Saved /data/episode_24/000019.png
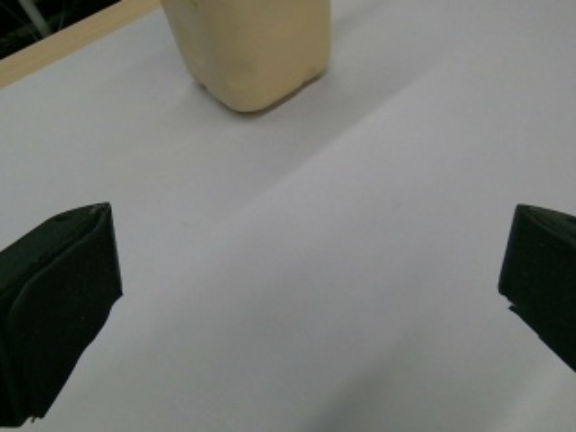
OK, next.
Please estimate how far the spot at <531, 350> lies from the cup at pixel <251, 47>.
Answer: approx. 193 millimeters
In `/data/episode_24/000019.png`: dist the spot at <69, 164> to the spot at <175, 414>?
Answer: approx. 174 millimeters
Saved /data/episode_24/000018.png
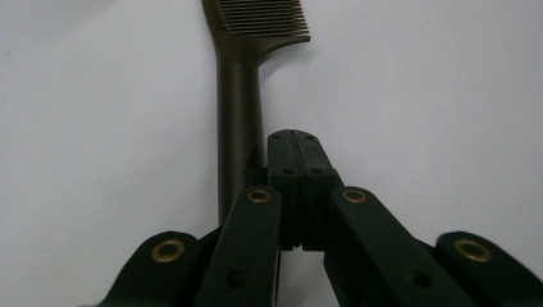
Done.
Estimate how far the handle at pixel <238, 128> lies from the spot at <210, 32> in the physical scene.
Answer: approx. 60 millimeters
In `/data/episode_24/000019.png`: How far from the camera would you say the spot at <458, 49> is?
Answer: approx. 266 millimeters
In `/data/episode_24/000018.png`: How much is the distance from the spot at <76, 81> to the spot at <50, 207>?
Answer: approx. 61 millimeters
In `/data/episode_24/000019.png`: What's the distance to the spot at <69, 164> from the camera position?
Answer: approx. 248 millimeters
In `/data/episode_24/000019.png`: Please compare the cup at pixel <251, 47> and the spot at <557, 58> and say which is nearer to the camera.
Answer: the cup at pixel <251, 47>
